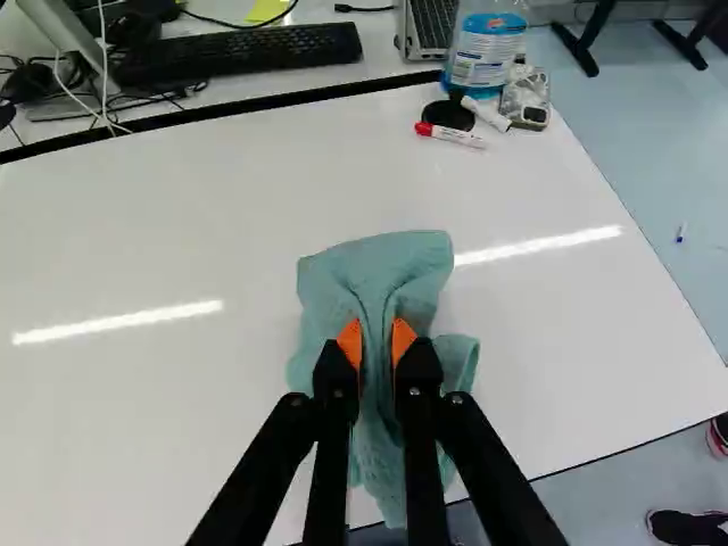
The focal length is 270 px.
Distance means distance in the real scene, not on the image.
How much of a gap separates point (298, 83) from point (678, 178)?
1927 mm

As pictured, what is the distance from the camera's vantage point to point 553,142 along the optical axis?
0.425m

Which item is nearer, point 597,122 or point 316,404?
point 316,404

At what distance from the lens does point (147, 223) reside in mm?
378

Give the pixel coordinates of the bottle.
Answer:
[484, 55]

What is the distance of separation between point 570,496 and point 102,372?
1.238 m

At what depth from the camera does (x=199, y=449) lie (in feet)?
0.889

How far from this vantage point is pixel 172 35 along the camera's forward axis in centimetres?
54.2

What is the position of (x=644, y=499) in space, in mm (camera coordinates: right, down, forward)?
(883, 708, 837)

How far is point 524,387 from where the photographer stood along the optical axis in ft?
0.945

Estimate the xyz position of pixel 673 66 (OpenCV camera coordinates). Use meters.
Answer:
(2.030, -1.463, 1.711)

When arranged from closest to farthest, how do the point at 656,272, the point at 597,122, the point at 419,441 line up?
1. the point at 419,441
2. the point at 656,272
3. the point at 597,122

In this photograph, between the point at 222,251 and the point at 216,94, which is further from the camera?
the point at 216,94

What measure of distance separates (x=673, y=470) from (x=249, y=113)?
1.590 metres

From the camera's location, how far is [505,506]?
83mm

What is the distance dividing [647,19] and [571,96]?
1.309 meters

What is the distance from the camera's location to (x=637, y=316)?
0.315 metres

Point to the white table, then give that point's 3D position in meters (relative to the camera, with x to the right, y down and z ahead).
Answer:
(206,246), at (-0.224, -0.049, 0.361)

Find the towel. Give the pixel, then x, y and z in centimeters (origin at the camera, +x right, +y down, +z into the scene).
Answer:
(387, 264), at (0.8, -1.1, 15.8)

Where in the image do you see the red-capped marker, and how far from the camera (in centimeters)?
(451, 134), 41.8 centimeters

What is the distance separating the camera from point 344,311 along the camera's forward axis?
153 millimetres
